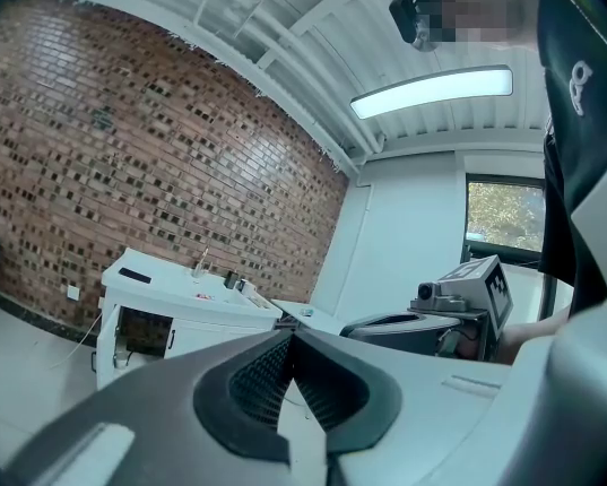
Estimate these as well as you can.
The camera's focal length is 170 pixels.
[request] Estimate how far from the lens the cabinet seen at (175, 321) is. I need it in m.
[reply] 0.68 m
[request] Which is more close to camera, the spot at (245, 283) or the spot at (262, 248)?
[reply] the spot at (245, 283)
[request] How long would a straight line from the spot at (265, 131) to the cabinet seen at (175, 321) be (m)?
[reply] 1.58 m
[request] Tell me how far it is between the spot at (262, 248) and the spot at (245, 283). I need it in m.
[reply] 0.37 m
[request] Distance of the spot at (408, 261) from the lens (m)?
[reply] 1.46 m
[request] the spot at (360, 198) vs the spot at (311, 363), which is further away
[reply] the spot at (360, 198)
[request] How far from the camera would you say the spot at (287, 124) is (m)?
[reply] 1.50 m
